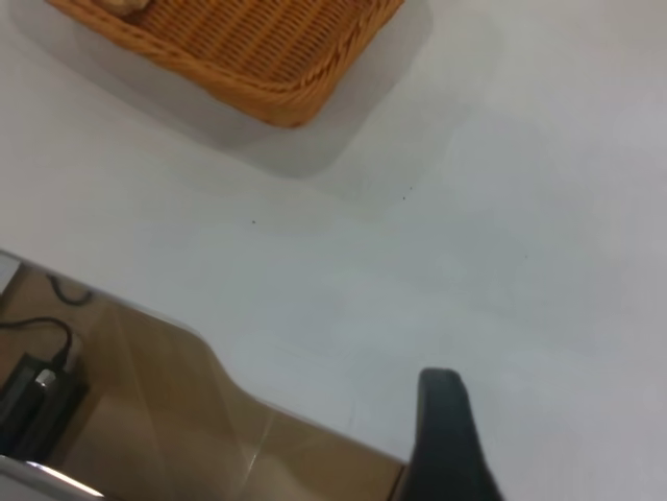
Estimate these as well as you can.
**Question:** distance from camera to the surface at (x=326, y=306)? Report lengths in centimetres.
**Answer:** 42.1

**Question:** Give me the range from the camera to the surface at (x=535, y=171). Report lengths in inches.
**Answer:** 18.2

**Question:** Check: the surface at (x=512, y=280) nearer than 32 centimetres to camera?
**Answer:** No.

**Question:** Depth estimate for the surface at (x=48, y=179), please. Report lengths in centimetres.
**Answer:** 44.9

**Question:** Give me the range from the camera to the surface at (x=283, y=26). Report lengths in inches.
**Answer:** 19.1

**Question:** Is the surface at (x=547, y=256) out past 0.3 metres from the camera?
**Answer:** Yes.

